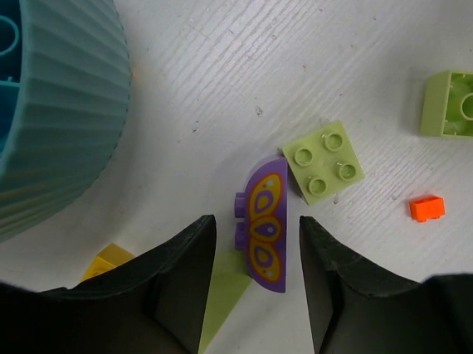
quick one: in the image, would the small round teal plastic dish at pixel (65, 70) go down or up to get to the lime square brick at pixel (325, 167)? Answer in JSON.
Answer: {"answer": "down"}
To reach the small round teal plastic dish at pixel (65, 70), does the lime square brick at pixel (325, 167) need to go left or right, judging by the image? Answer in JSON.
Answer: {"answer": "left"}
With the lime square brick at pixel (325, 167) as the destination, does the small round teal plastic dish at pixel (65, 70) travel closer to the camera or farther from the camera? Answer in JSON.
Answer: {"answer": "farther"}
